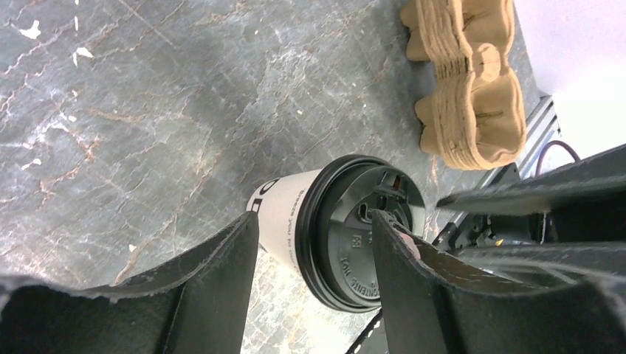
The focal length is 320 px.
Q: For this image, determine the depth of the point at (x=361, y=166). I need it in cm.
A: 18 centimetres.
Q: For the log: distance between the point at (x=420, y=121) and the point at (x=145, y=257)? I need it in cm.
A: 32 centimetres.
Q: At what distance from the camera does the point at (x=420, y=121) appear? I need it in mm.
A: 382 millimetres.
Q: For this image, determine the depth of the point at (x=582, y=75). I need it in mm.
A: 544 millimetres.
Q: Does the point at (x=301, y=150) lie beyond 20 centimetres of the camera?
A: Yes.
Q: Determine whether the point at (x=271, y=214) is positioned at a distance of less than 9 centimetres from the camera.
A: No.
